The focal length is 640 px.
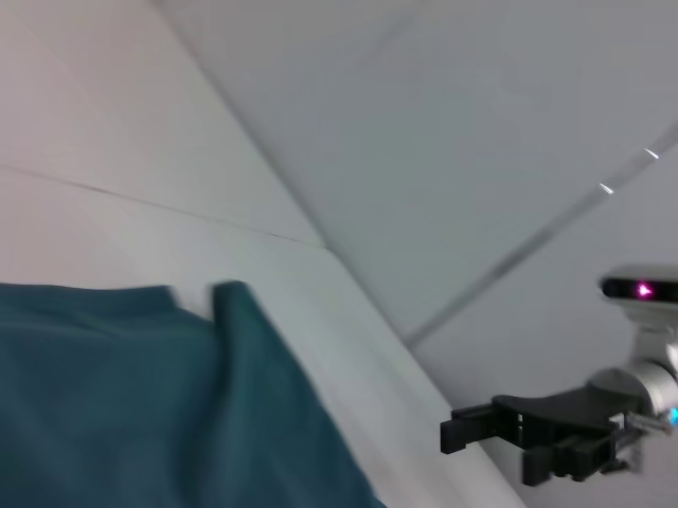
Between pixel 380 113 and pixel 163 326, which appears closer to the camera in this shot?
pixel 163 326

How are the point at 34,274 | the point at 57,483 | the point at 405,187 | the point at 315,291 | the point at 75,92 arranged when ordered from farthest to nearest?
the point at 405,187, the point at 315,291, the point at 75,92, the point at 34,274, the point at 57,483

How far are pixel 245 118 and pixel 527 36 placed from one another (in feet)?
1.452

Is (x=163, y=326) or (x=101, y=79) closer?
(x=163, y=326)

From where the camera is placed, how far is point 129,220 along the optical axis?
1.771 feet

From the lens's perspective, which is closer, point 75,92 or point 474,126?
point 75,92

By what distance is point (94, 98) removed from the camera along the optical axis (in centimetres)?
66.1

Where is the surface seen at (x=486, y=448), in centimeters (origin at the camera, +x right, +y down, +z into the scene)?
(20.0, 24.7, 84.3)

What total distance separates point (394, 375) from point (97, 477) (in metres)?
0.490

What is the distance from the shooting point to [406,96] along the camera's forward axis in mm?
920

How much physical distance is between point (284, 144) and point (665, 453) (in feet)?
2.183

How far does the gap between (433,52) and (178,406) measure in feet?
2.235

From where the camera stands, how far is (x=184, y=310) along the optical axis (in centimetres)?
50.2

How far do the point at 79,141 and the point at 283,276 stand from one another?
0.255 metres

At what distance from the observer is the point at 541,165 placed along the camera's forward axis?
836 mm

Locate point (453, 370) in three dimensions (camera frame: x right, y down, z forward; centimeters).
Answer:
(16.3, 15.1, 86.6)

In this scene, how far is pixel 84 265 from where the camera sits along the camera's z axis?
0.448 metres

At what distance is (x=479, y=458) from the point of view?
795 millimetres

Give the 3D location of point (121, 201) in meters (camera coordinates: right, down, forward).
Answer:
(-0.180, -0.048, 0.554)

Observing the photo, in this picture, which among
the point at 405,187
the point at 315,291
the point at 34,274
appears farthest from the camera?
the point at 405,187

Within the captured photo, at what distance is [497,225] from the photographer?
852 mm

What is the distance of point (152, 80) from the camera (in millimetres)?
843

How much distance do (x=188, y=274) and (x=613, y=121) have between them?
56.0 cm
